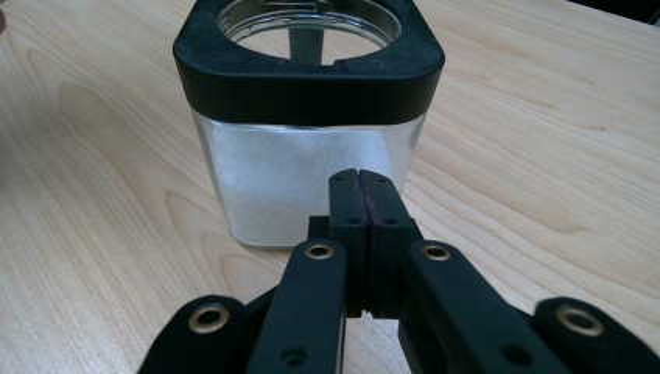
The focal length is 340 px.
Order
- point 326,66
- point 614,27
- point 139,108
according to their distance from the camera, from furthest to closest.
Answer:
point 614,27 > point 139,108 > point 326,66

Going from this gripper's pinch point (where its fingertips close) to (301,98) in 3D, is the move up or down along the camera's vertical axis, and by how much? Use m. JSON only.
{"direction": "up", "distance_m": 0.029}

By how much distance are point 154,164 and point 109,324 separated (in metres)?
0.081

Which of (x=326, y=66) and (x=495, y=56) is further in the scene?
(x=495, y=56)

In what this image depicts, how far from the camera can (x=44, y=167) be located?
165mm

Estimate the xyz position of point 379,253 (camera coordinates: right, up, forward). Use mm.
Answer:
(11, -15, 78)

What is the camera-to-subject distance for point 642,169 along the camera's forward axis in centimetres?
19.1

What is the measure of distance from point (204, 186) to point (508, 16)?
338mm

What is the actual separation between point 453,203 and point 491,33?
219 mm

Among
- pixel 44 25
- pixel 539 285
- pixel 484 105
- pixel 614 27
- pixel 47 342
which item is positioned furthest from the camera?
pixel 614 27

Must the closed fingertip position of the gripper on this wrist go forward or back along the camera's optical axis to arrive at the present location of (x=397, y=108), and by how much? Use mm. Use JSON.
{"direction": "back", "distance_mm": 23}

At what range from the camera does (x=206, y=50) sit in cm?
8.6

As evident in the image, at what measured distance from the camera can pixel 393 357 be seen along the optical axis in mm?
116

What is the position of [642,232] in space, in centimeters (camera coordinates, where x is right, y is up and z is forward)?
(14.8, -2.2, 16.0)

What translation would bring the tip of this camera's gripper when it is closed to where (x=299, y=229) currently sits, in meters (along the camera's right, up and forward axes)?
(-0.019, -0.009, 0.009)

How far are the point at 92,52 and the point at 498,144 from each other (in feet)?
0.929

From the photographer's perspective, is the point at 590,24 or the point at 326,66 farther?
the point at 590,24

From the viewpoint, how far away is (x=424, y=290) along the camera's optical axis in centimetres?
6.4

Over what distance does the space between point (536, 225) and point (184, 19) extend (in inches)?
11.93

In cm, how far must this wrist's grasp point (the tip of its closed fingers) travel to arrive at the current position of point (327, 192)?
1.7

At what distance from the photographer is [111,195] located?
15.6 cm

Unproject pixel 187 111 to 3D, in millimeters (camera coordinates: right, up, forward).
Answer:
(-85, 45, 201)

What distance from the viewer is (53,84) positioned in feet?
0.696

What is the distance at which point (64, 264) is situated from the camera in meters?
0.132

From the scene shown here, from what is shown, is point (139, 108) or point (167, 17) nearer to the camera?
point (139, 108)

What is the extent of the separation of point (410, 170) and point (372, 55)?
98mm

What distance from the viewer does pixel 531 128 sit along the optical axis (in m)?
0.211
